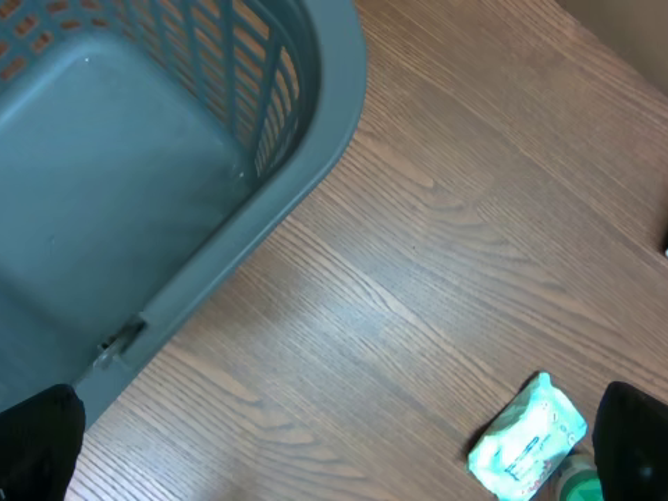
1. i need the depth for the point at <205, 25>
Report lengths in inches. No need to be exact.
11 inches.
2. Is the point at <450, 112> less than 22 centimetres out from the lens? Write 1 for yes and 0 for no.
0
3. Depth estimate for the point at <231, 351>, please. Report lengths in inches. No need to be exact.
17 inches.
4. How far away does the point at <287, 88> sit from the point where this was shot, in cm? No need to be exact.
27 centimetres.
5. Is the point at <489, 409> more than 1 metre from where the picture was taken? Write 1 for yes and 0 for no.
0
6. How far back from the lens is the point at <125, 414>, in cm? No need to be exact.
43 centimetres.
